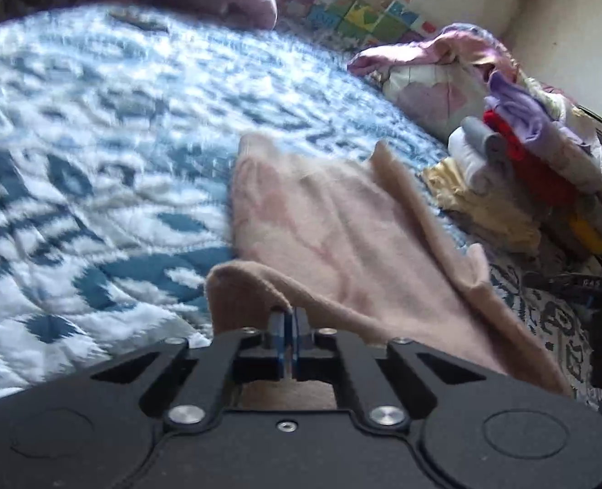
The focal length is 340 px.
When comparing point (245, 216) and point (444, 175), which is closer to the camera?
point (245, 216)

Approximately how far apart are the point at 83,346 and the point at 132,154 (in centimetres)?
19.6

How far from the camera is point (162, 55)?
500 mm

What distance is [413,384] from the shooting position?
0.08 meters

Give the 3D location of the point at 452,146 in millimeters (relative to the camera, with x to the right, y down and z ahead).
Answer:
(293, -186, 586)

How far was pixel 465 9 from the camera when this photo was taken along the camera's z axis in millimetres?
1464

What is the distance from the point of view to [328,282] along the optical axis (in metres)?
0.25

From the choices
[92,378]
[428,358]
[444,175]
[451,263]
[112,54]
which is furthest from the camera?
[444,175]

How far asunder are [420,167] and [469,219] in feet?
0.50

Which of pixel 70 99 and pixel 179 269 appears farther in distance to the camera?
pixel 70 99

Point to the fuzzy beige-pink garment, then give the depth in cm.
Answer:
(332, 235), 30.6 cm

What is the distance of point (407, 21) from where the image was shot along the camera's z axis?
146.4cm

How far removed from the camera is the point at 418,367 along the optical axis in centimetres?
7.9

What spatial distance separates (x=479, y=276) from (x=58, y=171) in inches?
16.75

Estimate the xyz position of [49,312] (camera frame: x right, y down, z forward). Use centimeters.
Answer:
(-14.4, 4.0, 15.2)

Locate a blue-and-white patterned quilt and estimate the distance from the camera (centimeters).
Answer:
(59, 149), 24.0 centimeters

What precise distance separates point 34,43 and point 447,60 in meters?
1.08

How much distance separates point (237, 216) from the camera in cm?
26.8

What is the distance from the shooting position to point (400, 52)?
1039mm
